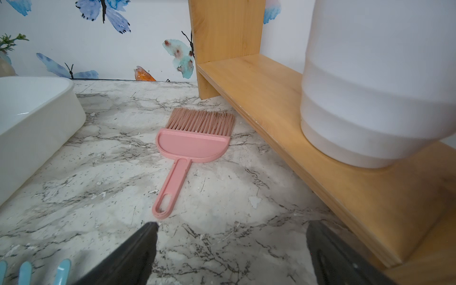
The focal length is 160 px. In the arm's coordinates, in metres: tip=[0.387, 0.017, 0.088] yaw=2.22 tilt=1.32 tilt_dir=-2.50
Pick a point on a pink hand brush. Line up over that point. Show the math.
Pink hand brush: at (195, 143)
Where the gripper would land: (226, 271)
Gap right in the picture ≈ -0.053 m
Gap up in the picture ≈ 0.153 m
Picture right, in the arm's axes = (cos(yaw), sin(yaw)) = (cos(2.22), sin(2.22)) = (-0.605, 0.797)
Picture up, in the arm's axes = (-sin(yaw), cos(yaw)) = (-0.797, -0.605)
Move = gap right × picture right + gap up × picture up = -0.053 × (-0.605, 0.797) + 0.153 × (-0.797, -0.605) = (-0.090, -0.135) m
New position = tip + move = (0.387, 0.017) + (-0.090, -0.135) = (0.297, -0.118) m
Distance to move = √((-0.090)² + (-0.135)²) = 0.162 m
Lined up to begin with (within 0.02 m)? 0.162 ≥ 0.02, so no
